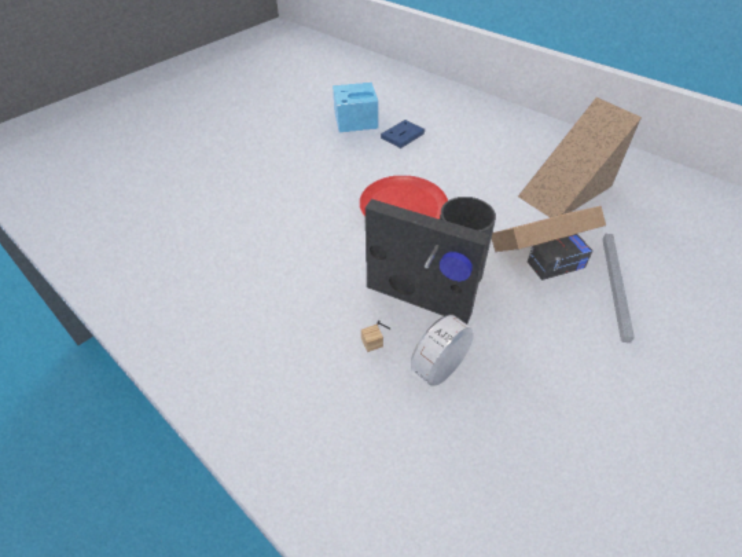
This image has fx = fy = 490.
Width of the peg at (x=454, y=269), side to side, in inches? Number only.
1.5
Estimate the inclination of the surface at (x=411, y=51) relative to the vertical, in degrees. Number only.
0
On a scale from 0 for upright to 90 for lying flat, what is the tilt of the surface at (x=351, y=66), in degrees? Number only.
90
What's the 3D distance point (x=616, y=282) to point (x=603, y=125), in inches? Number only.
10.9
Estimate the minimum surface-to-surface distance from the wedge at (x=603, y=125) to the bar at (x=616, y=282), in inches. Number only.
2.8
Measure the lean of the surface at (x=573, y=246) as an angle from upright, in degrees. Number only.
89
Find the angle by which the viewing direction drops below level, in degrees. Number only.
49
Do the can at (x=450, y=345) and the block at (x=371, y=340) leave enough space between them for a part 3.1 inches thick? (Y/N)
N.
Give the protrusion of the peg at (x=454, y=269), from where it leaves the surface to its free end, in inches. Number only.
0.4
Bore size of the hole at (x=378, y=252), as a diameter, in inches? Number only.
1.0
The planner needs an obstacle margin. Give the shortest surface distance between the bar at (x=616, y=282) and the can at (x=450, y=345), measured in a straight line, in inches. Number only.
8.2
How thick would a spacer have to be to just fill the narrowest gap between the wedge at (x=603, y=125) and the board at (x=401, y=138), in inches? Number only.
9.8
